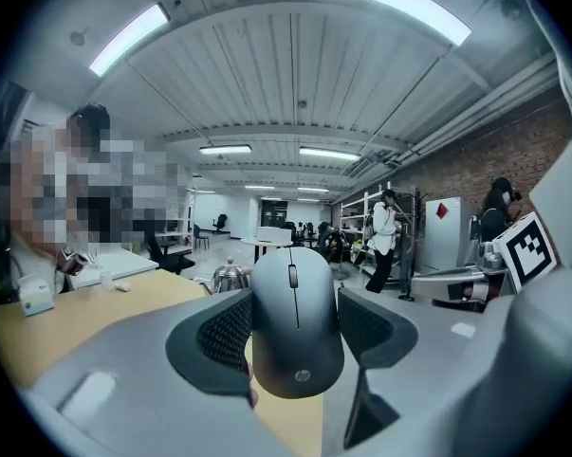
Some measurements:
Estimate the camera's range to the dark grey computer mouse seen at <296, 323>.
1: 15 cm
2: 4 cm
3: 2 cm
4: 8 cm
Answer:
4
Which one's nearer, the surface at <416, 175> or the surface at <265, 184>?
1: the surface at <416, 175>
2: the surface at <265, 184>
Answer:
1
Need the farther of the surface at <193, 160> and the surface at <322, 95> from the camera.
1: the surface at <322, 95>
2: the surface at <193, 160>
Answer:
2
Depth-wise, which is further back, the surface at <347, 211> or the surface at <186, 205>?
1: the surface at <347, 211>
2: the surface at <186, 205>
Answer:
1
